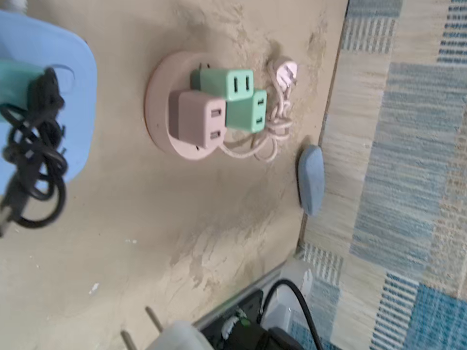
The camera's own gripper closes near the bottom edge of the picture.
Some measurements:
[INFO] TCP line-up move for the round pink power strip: 6.8 centimeters left / 1.0 centimeters up
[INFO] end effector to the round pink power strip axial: 23.9 centimeters
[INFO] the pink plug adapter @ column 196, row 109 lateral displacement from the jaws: 4.3 centimeters left
